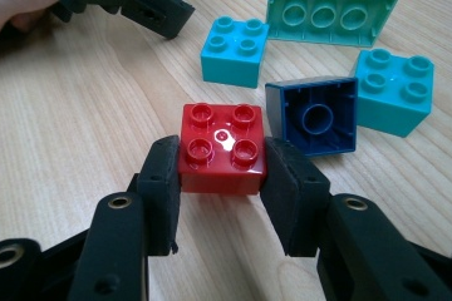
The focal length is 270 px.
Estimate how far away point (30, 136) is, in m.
0.153
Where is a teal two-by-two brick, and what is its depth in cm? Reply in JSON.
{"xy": [235, 42], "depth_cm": 14.7}
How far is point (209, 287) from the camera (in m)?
0.105
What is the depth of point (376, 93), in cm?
11.9
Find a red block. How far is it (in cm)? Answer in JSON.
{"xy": [222, 163], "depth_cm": 9.1}
